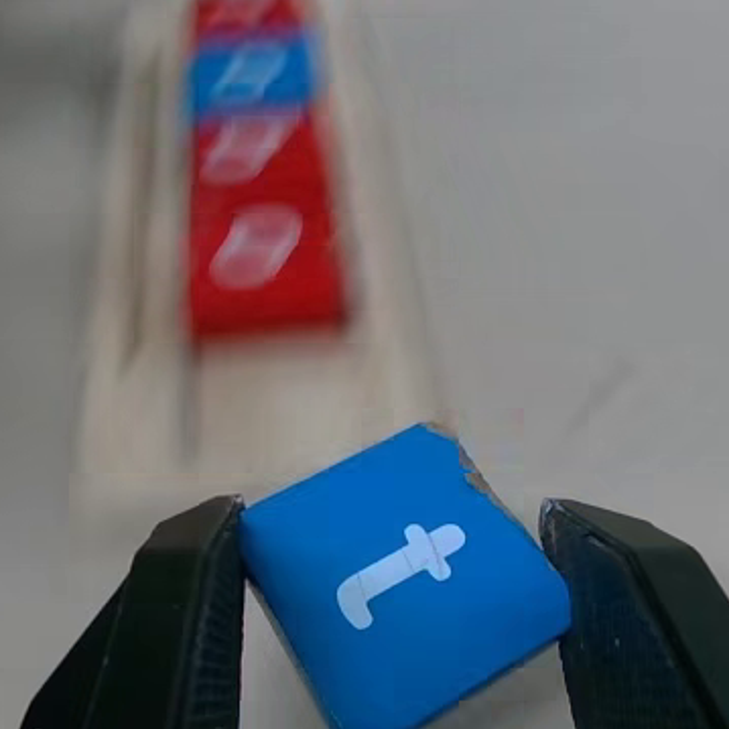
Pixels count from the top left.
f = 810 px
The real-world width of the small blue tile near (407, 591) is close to 1.2in.
